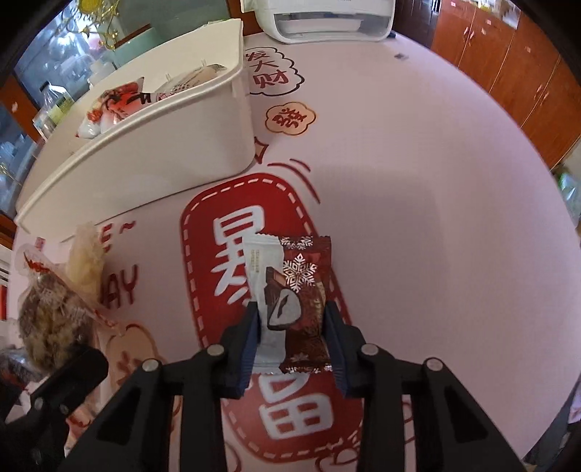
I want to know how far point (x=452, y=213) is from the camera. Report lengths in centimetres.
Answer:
14.4 cm
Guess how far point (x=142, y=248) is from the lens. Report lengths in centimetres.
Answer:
15.4 cm
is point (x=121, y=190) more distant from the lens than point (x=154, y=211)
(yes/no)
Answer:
no
